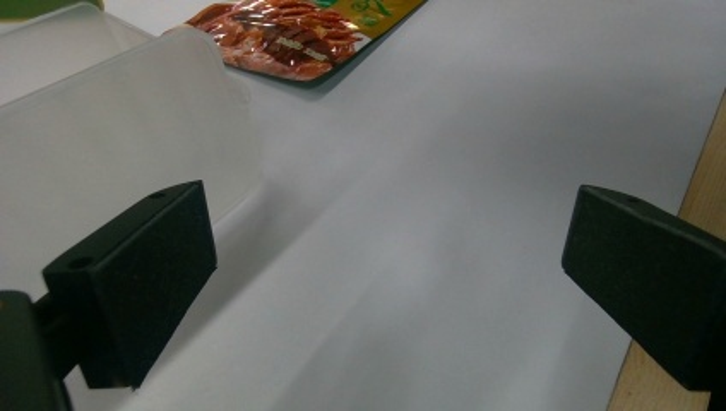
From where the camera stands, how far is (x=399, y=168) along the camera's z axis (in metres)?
0.20

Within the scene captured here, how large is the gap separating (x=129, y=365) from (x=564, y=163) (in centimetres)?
21.2

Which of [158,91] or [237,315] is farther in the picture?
[237,315]

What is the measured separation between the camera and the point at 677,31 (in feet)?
0.93

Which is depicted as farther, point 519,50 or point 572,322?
point 519,50

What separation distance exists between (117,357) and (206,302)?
10.1 centimetres

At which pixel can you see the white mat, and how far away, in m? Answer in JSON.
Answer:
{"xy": [446, 213], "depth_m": 0.184}

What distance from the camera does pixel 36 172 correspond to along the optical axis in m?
0.10

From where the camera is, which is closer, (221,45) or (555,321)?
(555,321)

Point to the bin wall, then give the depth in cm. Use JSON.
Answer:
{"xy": [110, 136], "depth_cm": 11.6}

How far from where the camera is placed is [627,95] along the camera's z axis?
23.9 centimetres

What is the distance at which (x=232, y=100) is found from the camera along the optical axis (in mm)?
148

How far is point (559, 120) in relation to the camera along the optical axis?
226mm

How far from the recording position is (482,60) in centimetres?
27.2

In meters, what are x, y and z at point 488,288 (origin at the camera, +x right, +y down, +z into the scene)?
(0.053, 0.035, 0.158)

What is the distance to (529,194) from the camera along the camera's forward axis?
0.623 feet

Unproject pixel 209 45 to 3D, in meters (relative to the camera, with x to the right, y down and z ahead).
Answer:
(-0.053, -0.055, 0.127)

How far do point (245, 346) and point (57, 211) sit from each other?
7.9 cm

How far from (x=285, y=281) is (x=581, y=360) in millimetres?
121
